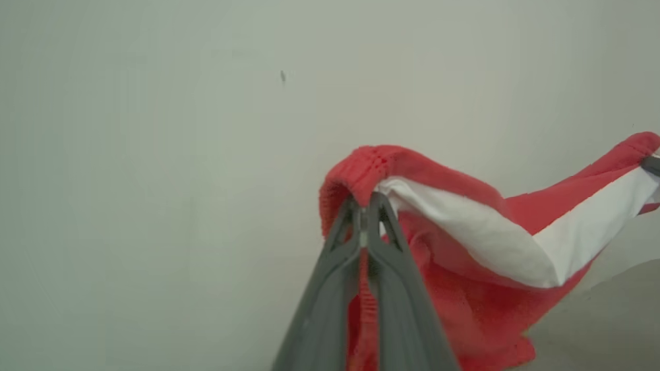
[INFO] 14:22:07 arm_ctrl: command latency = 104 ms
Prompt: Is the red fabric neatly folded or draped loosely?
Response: Draped loosely

Prompt: Where along the depth axis is the pale wall at (134, 109), counting from the camera? A rough figure will do.
Response: 237 millimetres.

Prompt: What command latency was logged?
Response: 104 ms

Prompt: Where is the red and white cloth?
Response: Between the gripper's fingertips

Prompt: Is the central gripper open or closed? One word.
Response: Closed

